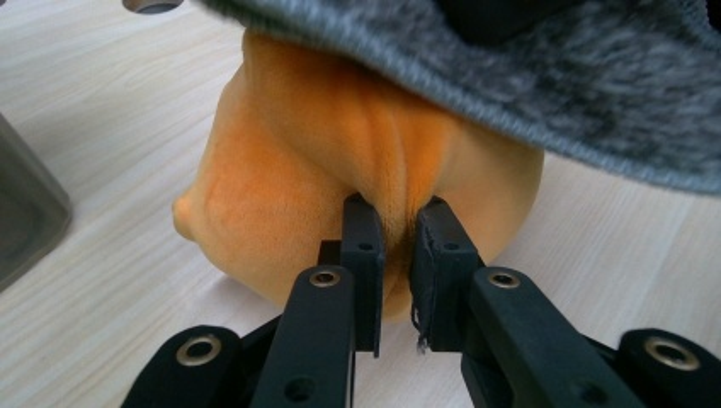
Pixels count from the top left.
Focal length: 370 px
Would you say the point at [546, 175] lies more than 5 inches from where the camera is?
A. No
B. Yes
B. Yes
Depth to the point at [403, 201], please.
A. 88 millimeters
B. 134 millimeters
A. 88 millimeters
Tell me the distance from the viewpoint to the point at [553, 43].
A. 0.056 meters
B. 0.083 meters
B. 0.083 meters
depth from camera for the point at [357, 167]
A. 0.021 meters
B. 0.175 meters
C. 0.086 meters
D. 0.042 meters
C. 0.086 meters
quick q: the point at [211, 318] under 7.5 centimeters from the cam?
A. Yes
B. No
B. No
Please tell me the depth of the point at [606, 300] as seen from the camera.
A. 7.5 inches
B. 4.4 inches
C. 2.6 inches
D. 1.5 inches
A. 7.5 inches
